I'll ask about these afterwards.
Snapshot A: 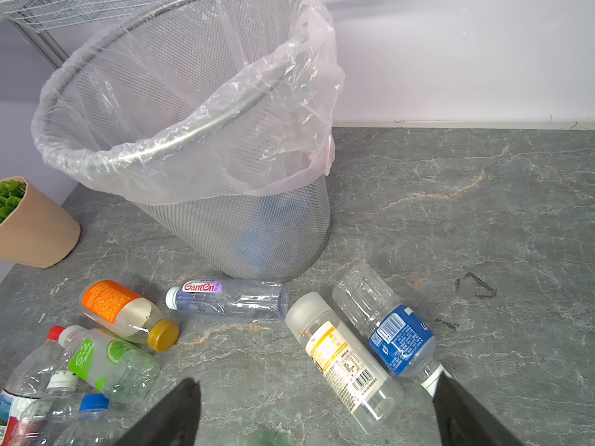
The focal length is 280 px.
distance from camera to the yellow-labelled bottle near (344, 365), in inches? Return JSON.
{"estimate_in": 11.9}
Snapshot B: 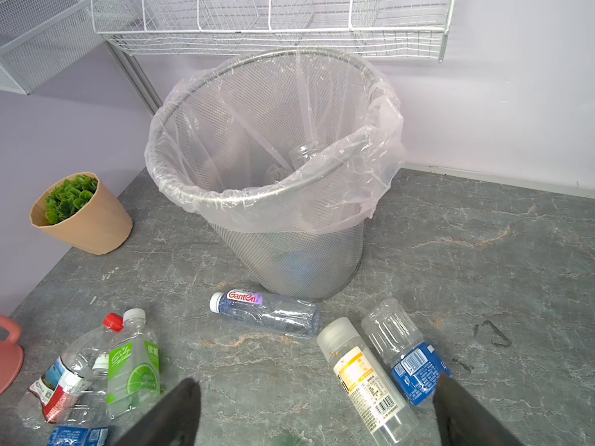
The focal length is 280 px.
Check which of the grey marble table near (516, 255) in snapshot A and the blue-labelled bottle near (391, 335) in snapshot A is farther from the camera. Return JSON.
{"estimate": "grey marble table"}
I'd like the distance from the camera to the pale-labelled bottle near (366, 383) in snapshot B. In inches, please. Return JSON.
{"estimate_in": 13.6}
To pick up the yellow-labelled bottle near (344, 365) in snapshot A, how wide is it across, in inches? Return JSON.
{"estimate_in": 2.2}
